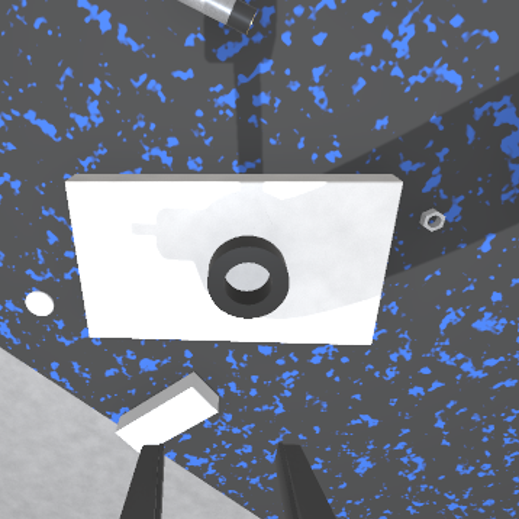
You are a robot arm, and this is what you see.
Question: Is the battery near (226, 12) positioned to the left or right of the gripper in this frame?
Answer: Right

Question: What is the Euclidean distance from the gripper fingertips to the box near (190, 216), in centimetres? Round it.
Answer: 19 cm

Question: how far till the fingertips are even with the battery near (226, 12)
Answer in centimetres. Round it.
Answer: 21 cm

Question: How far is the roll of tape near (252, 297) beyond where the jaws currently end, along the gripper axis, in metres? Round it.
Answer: 0.16 m

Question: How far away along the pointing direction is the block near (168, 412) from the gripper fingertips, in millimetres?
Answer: 163 mm

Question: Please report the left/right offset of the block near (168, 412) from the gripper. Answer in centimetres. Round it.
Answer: Left by 3 cm

